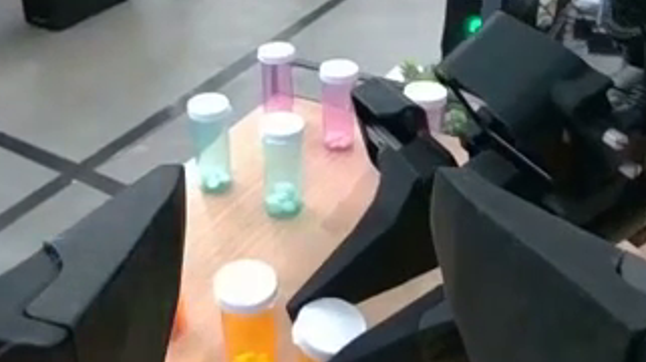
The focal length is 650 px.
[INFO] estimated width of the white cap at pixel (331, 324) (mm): 26
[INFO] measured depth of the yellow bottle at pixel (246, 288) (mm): 269
